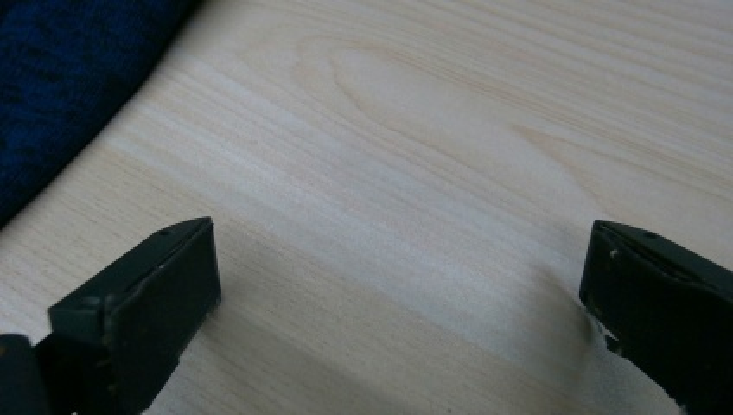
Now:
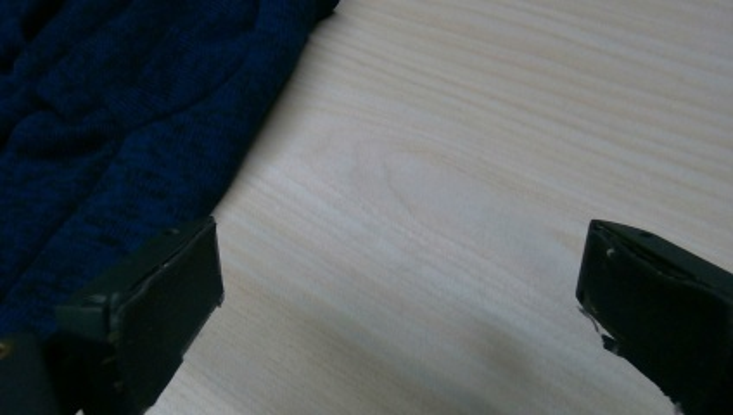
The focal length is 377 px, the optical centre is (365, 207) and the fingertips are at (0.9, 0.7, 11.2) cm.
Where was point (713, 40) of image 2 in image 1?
out of view
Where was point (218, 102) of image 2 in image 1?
out of view
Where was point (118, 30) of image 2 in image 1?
out of view
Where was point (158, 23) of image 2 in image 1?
out of view
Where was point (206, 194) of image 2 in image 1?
[112, 79]
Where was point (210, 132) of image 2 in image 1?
[117, 5]
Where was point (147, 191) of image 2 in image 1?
[34, 70]
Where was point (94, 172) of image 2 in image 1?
out of view
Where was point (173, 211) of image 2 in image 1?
[68, 95]
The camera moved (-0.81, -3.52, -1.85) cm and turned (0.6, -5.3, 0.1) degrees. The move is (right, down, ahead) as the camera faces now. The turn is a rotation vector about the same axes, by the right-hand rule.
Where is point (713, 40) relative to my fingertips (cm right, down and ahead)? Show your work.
Same point in image 1: out of view, so can't triangulate
Depth ≈ 18.0 cm
Right of the camera = (x − centre x) × depth / focal length = (713 − 365) × 18.0 / 377 = 16.6 cm
Down from the camera = (y − centre y) × depth / focal length = (40 − 207) × 18.0 / 377 = -8.0 cm
Offset = (right, down, depth) − fingertips = (16.6, -8.0, 18.0) − (0.9, 0.7, 11.2) = (15.7, -8.7, 6.8) cm
Would closing now pinch that exact spot? no
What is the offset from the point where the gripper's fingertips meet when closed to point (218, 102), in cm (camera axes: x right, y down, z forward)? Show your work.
Same point in image 1: out of view, so can't triangulate
Depth ≈ 15.8 cm
Right of the camera = (x − centre x) × depth / focal length = (218 − 365) × 15.8 / 377 = -6.2 cm
Down from the camera = (y − centre y) × depth / focal length = (102 − 207) × 15.8 / 377 = -4.4 cm
Offset = (right, down, depth) − fingertips = (-6.2, -4.4, 15.8) − (0.9, 0.7, 11.2) = (-7.1, -5.1, 4.6) cm
Would closing now pinch that exact spot? no
